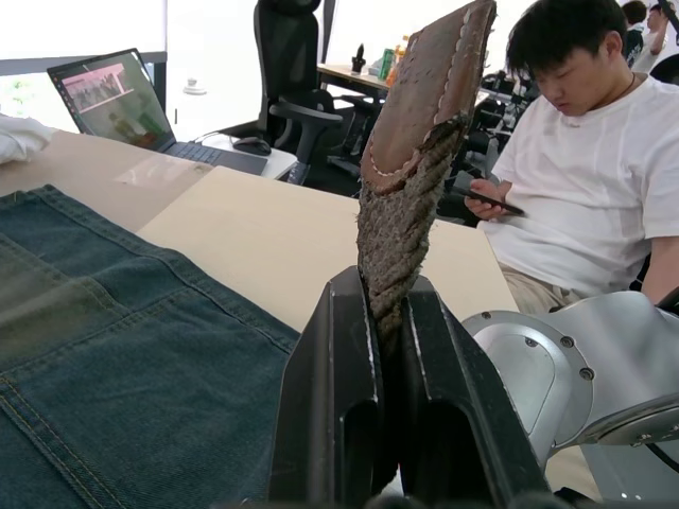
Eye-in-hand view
### how much further is pixel 522,35 than pixel 123,174 from the cam
Use a full sentence.
The difference in camera distance, pixel 522,35 minus pixel 123,174, is 0.383 m.

### The seated person at pixel 588,159 is how far from the camera? Use a full sentence.
By my estimate, the seated person at pixel 588,159 is 0.906 m from the camera.

### How far back from the lens is pixel 563,45? Use a full sentence.
Along the camera's viewing axis, pixel 563,45 is 0.871 m out.

### How far does pixel 41,348 lie from the point of view of this shot? Use a full sentence.
Pixel 41,348 has a depth from the camera of 0.272 m.

### How far away from the viewer does pixel 126,321 sit? Use a full sentence.
Looking through the camera, pixel 126,321 is about 0.310 m away.

### How far away does pixel 264,367 sit from the point where this was shot? Use a full sentence.
The distance between the lens and pixel 264,367 is 0.302 m.

### Give the 3D distance separating the seated person at pixel 588,159 and pixel 206,135. Use a full sentence.
Pixel 206,135 lies at a distance from the seated person at pixel 588,159 of about 1.007 m.

### How far away does pixel 206,135 sit from the point where this was shot? Use a full sentence.
The distance from the camera to pixel 206,135 is 1.232 m.

